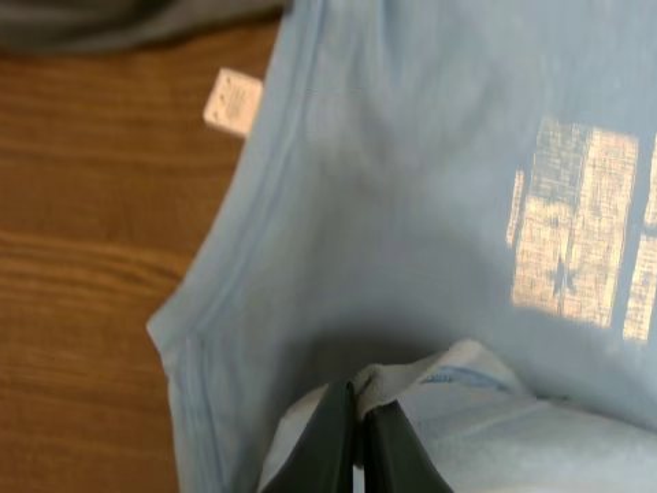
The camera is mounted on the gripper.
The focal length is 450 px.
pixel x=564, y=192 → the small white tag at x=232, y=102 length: 16.6 cm
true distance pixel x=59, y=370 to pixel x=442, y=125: 22.1 cm
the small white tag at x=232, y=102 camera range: 21.7 cm
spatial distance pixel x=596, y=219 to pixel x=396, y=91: 11.5 cm
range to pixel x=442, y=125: 21.0 cm
